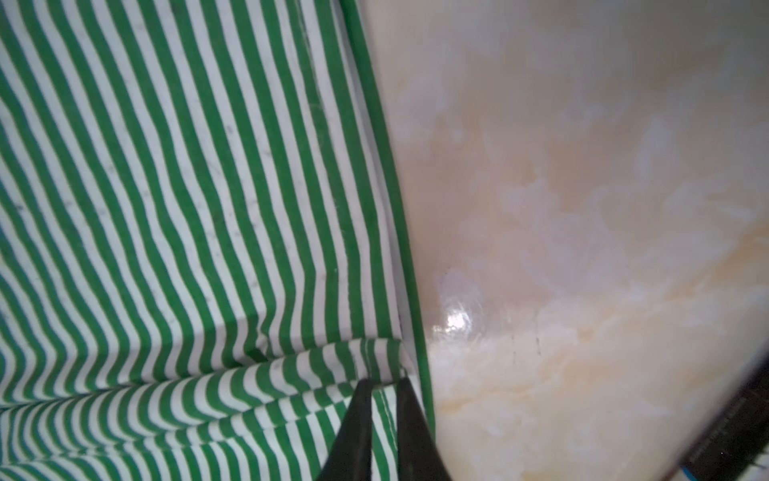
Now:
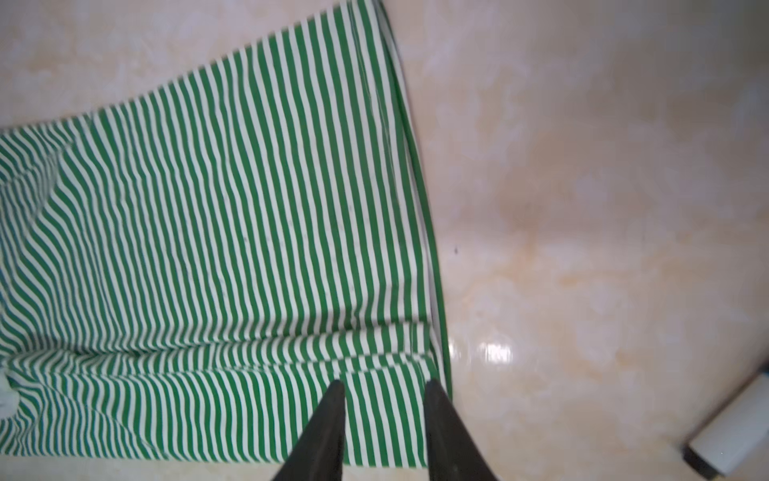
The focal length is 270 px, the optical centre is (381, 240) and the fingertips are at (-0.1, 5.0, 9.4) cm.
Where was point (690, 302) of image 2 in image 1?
[599, 406]
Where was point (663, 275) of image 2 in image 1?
[566, 380]
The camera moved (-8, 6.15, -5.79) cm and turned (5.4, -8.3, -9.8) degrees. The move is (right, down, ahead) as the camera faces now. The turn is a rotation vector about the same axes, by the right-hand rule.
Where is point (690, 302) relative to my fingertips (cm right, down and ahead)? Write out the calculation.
Match in image 1: (599, 406)
Lens distortion: small
With the camera's turn undone = (599, 406) rotated by (-5.4, 8.3, 9.8) degrees = (651, 519)
Disparity in y = 519 - 302 = 217 px
Pixels from centre = 519 - 240 = 279 px
Depth = (focal length * move down - pixels from centre * move ahead) / disparity = (270 * 6.15 - 279 * (-5.79)) / 217 = (1660.5 - (-1615.41)) / 217 = 3275.91 / 217 = 15.1 cm
Right of the camera ≈ 17.4 cm
Down from the camera ≈ 3.3 cm
From the fingertips = (right, down, depth) - fingertips = (17.4, 3.3, 15.1) - (-0.1, 5.0, 9.4) = (17.5, -1.7, 5.7) cm
Between the fingers? no
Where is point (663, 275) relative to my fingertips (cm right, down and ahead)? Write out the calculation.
Match in image 1: (566, 380)
Lens distortion: small
With the camera's turn undone = (566, 380) rotated by (-5.4, 8.3, 9.8) degrees = (610, 473)
Disparity in y = 473 - 275 = 198 px
Pixels from centre = 473 - 240 = 233 px
Depth = (focal length * move down - pixels from centre * move ahead) / disparity = (270 * 6.15 - 233 * (-5.79)) / 198 = (1660.5 - (-1349.07)) / 198 = 3009.57 / 198 = 15.2 cm
Right of the camera = (x - centre x) * depth / focal length = (663 - 381) * 15.2 / 270 = 15.9 cm
Down from the camera = (y - centre y) * depth / focal length = (275 - 240) * 15.2 / 270 = 2.0 cm
From the fingertips = (right, down, depth) - fingertips = (15.9, 2.0, 15.2) - (-0.1, 5.0, 9.4) = (16.0, -3.0, 5.8) cm
Between the fingers? no
